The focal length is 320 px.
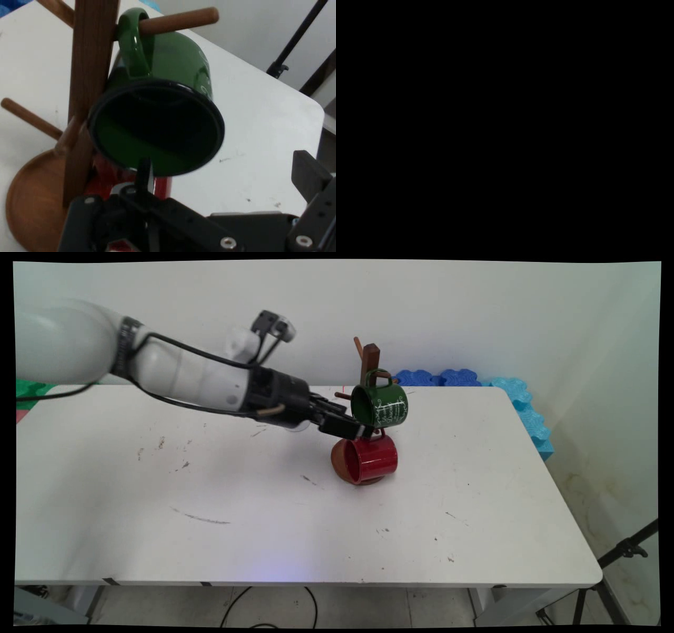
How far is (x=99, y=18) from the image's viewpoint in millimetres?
180

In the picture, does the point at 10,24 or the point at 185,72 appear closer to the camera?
the point at 185,72

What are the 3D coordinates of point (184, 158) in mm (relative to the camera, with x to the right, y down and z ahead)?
(12, 24, 232)

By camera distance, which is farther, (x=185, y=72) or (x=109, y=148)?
(x=109, y=148)

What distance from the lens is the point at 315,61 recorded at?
1.060m

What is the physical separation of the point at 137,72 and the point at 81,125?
2.56 inches

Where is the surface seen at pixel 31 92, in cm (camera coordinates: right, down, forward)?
(-19.9, -4.9, 46.5)

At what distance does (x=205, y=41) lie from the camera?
0.683 metres

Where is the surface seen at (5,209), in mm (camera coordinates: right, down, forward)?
(-178, 92, 351)

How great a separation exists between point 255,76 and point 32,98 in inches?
16.76

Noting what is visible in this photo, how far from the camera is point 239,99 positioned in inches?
23.43

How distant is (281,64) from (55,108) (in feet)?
1.953

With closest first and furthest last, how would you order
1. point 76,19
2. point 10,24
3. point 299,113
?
1. point 76,19
2. point 10,24
3. point 299,113

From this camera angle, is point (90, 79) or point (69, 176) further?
point (69, 176)

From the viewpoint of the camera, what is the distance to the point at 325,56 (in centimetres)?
103.6

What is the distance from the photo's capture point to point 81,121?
0.221m

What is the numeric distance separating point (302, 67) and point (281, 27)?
0.529ft

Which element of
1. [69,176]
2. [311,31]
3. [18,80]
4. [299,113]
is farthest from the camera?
[311,31]

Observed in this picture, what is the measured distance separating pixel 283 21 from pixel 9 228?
96.2cm

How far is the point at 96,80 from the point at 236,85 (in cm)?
44.7

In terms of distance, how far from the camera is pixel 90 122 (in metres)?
0.205

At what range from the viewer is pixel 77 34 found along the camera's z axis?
0.190m

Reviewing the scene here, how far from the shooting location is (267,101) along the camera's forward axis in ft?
2.025
